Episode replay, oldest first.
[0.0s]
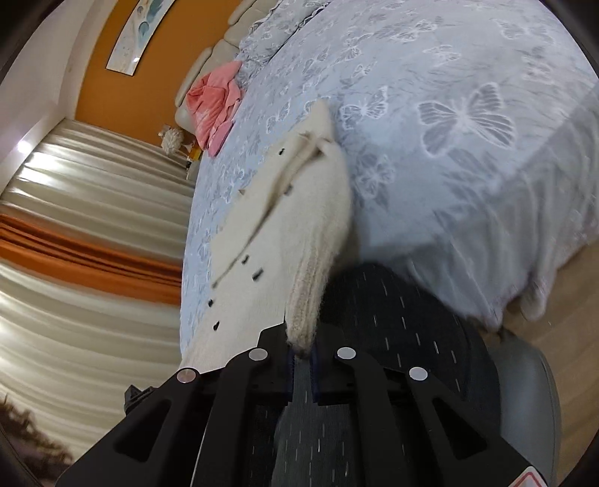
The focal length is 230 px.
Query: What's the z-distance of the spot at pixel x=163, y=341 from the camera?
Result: Maybe 1.297 metres.
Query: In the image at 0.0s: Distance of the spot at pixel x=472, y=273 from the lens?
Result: Approximately 0.178 metres.
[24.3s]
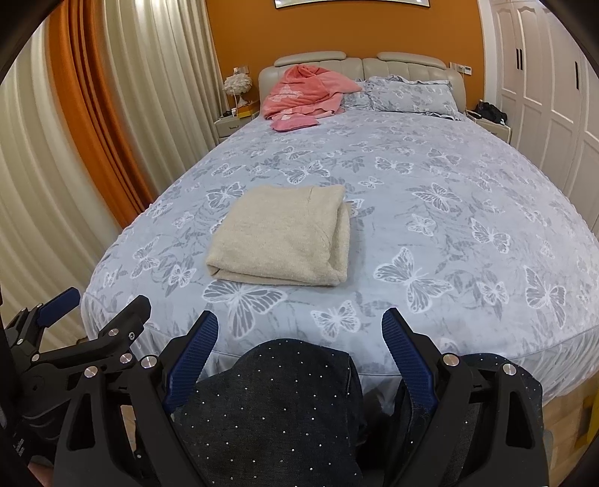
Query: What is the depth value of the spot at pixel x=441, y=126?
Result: Close to 0.996 metres.
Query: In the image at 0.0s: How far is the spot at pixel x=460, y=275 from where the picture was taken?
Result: Roughly 0.188 metres.
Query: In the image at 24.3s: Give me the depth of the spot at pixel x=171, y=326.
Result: About 0.356 metres.
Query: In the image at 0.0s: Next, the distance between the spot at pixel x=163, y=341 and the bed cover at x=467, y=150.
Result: About 1.741 metres.
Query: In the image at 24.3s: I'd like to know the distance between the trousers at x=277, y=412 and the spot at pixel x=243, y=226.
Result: approx 0.309 metres
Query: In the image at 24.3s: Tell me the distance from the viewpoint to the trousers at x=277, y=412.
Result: 0.162 metres.
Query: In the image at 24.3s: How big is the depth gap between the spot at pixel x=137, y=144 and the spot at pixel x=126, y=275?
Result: The gap is 0.626 metres.
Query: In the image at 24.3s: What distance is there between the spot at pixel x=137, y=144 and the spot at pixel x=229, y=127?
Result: roughly 1.024 metres
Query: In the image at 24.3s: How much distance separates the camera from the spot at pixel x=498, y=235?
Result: That's 0.386 metres.
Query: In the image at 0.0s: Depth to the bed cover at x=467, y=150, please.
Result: Roughly 0.191 metres.
